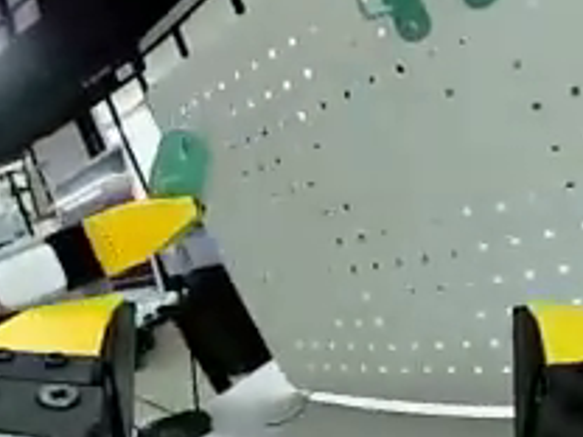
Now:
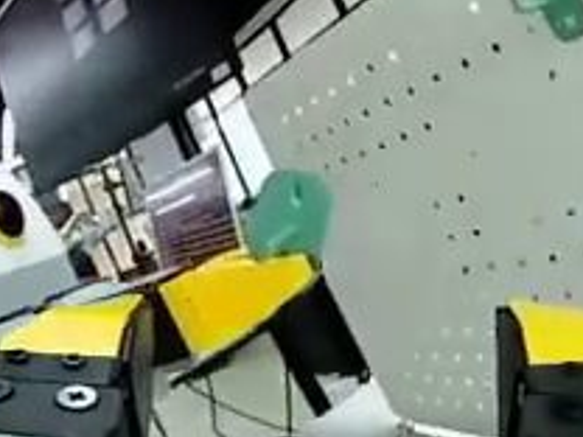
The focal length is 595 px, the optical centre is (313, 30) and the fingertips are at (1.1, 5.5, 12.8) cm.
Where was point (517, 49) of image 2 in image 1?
[375, 48]
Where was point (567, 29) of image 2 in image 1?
[411, 31]
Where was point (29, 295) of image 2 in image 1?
out of view
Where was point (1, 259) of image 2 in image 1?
out of view
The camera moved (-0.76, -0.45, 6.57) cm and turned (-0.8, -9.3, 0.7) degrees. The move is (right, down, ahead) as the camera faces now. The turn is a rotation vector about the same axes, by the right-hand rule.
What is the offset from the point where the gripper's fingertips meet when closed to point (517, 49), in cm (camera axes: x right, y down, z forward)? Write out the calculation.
In image 1: (375, 48)
Lens distortion: too large to triangulate
Depth by eye ≈ 30.5 cm
Right of the camera ≈ 10.9 cm
Down from the camera ≈ 1.0 cm
From the fingertips = (right, down, depth) - fingertips = (10.9, 1.0, 30.5) - (1.1, 5.5, 12.8) = (9.8, -4.5, 17.7) cm
Would closing now pinch that exact spot? no
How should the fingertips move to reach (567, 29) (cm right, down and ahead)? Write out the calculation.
In image 1: (411, 31)
Lens distortion: too large to triangulate
Depth by eye ≈ 27.8 cm
Right of the camera ≈ 12.7 cm
Down from the camera ≈ -0.1 cm
From the fingertips = (right, down, depth) - fingertips = (12.7, -0.1, 27.8) - (1.1, 5.5, 12.8) = (11.6, -5.6, 15.0) cm
Would closing now pinch that exact spot? no
